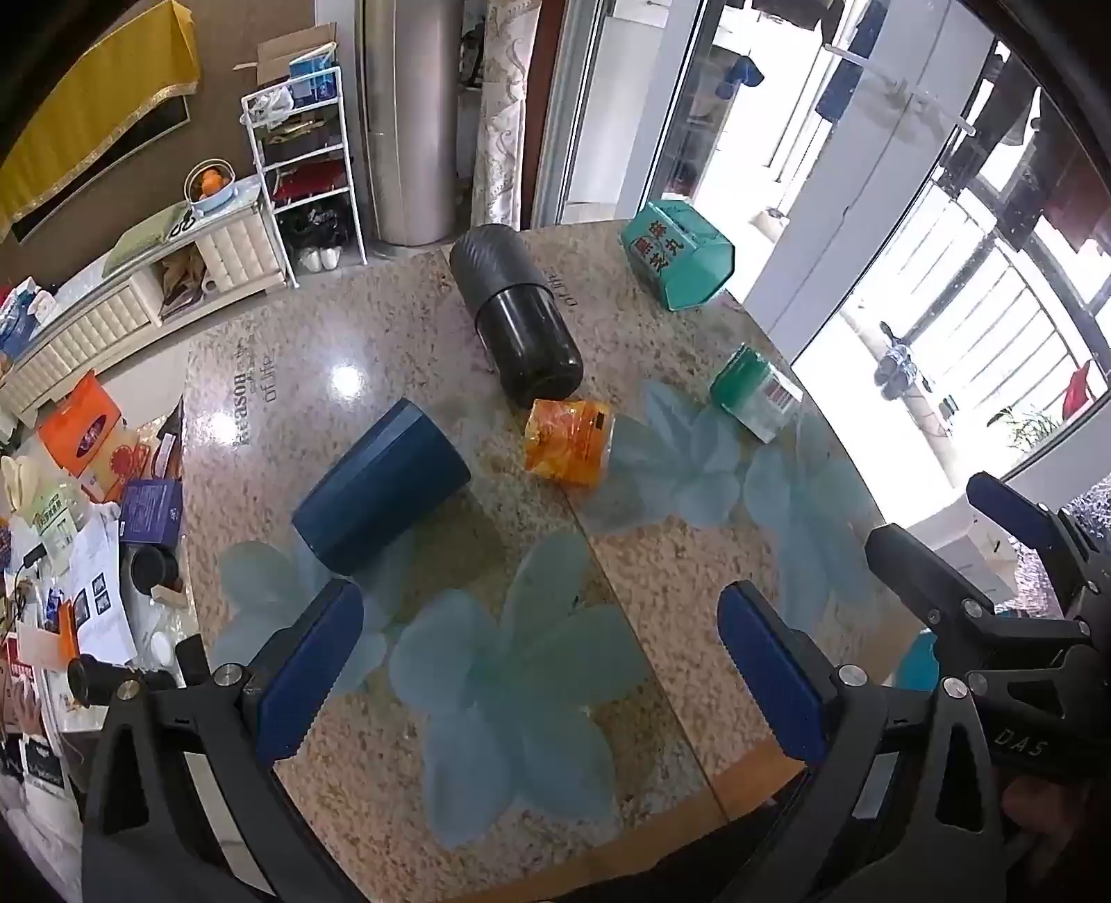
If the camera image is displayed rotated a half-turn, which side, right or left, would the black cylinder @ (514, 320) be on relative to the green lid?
right
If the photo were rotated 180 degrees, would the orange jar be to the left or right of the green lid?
right
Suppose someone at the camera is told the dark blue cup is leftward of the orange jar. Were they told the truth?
yes
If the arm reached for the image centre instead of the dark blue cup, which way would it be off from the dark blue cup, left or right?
right
